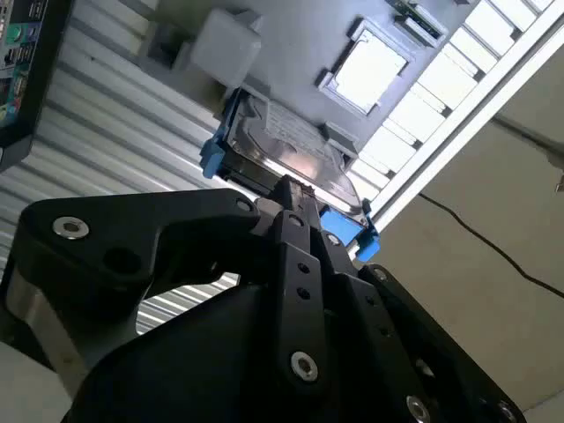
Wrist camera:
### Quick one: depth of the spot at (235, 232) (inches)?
Approximately 4.2 in

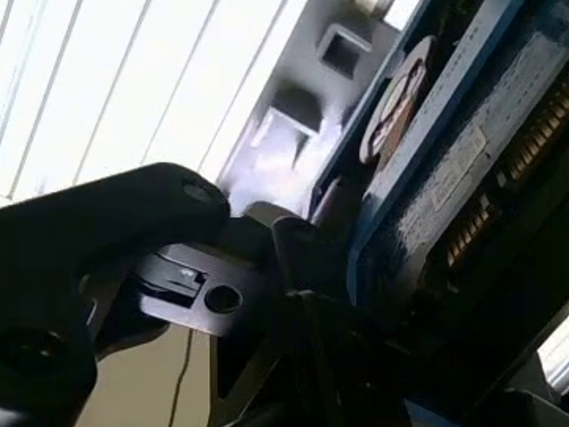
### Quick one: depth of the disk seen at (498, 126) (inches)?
Approximately 3.9 in

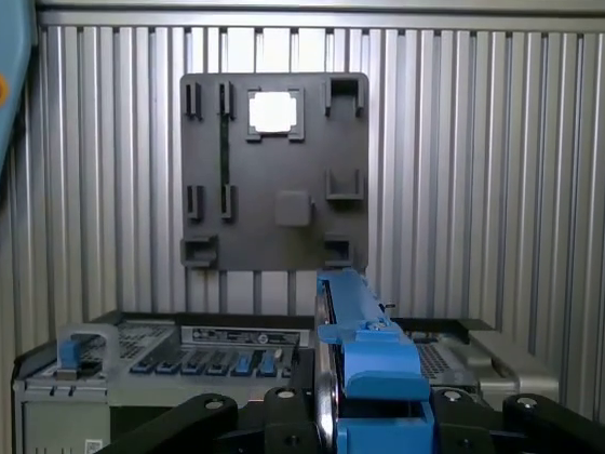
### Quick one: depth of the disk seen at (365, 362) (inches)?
Approximately 4.5 in

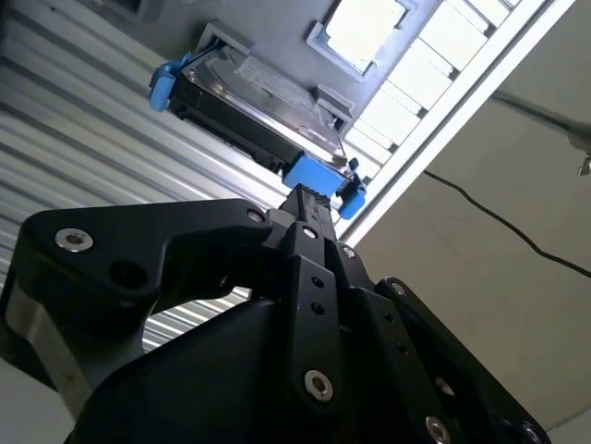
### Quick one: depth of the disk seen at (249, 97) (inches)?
Approximately 7.3 in

